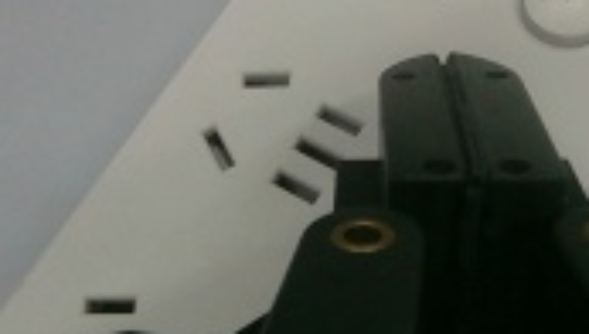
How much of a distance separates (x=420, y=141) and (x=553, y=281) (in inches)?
0.88

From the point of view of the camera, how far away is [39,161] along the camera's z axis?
16.0 cm

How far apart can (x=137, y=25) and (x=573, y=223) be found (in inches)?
4.69

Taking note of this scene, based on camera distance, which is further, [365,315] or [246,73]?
[246,73]

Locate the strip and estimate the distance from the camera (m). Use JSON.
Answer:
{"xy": [233, 107], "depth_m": 0.121}

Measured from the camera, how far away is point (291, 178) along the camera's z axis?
0.114 m

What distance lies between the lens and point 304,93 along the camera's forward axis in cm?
11.9

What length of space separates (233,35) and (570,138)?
57mm

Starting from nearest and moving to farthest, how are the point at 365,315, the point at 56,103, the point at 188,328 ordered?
the point at 365,315, the point at 188,328, the point at 56,103

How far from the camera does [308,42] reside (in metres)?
0.123

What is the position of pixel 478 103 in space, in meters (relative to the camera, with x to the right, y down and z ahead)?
(0.023, -0.008, 0.091)

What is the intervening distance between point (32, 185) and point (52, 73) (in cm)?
2.6

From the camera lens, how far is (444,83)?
98 mm

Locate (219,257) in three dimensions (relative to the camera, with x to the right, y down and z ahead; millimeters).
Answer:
(-10, 13, 111)

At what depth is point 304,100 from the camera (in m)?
0.119

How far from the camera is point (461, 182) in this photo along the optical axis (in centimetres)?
7.8

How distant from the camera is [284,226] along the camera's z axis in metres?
0.111

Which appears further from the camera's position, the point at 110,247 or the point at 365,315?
the point at 110,247

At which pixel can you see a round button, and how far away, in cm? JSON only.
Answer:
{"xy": [563, 8], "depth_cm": 11.5}
